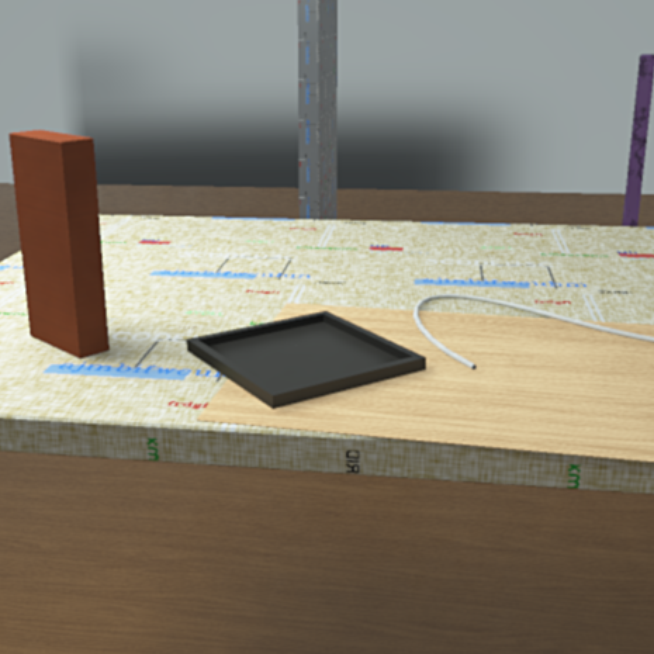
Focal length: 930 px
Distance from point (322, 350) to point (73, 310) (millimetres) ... 201
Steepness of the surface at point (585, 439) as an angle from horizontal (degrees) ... 0
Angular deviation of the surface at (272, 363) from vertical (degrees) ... 90
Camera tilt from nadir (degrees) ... 71
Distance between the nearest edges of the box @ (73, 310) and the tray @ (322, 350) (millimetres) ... 64
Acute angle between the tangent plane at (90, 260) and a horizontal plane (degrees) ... 90
